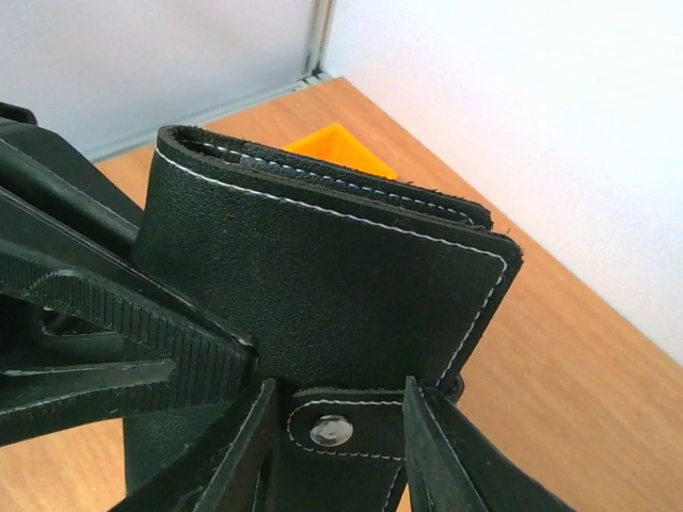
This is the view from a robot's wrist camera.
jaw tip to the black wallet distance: 1 inch
